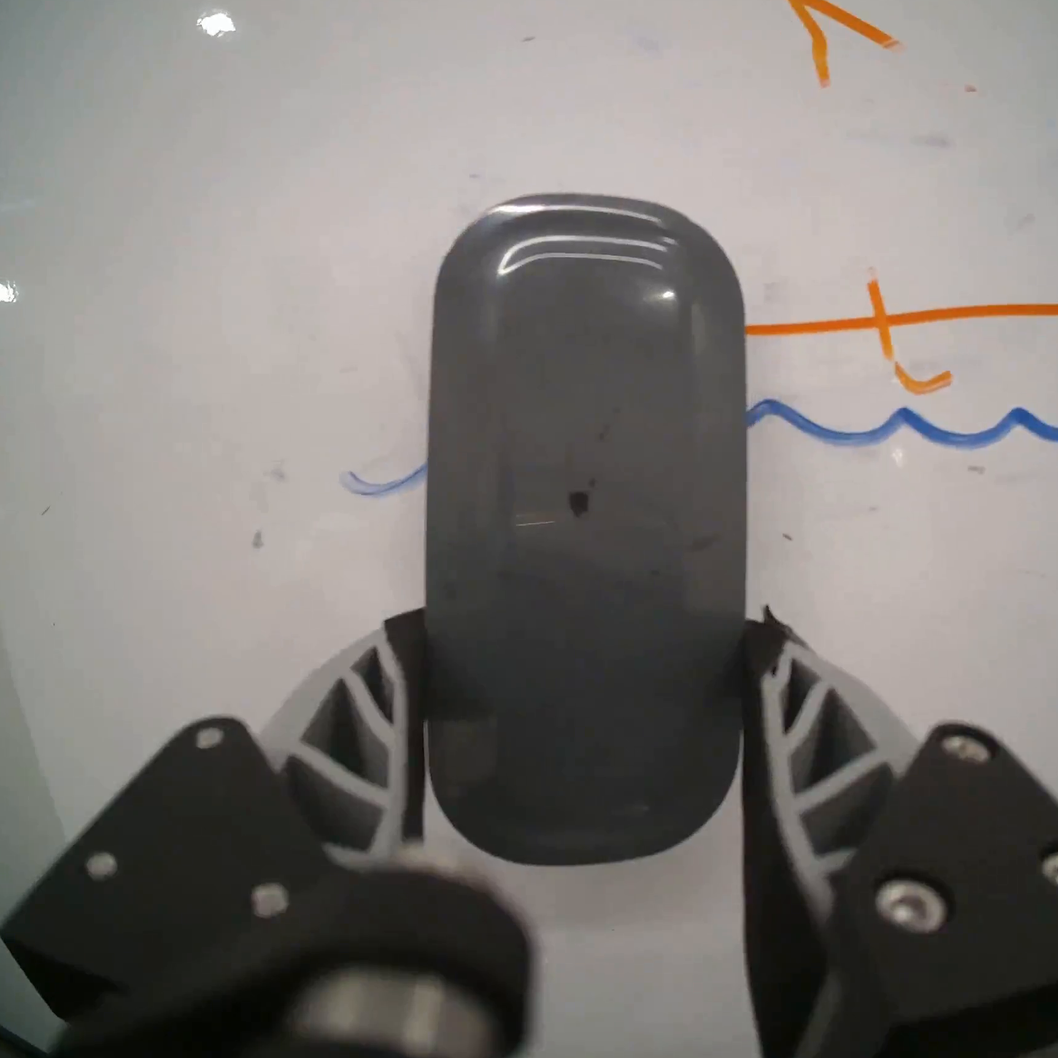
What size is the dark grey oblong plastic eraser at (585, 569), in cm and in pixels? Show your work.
Real size ≈ 13.0 cm
Edges: (582, 862), (589, 196)
Size in the image = √((589 - 582)² + (862 - 196)²) = 666 px
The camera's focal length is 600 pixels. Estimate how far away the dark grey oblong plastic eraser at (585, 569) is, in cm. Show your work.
Depth = focal length · real size / size in the image = 600 · 13.0 / 666 = 11.7 cm
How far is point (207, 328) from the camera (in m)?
0.14
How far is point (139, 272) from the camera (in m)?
0.14
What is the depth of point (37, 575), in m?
0.15
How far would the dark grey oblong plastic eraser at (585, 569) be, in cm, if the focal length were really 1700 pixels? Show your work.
Depth = focal length · real size / size in the image = 1700 · 13.0 / 666 = 33.2 cm
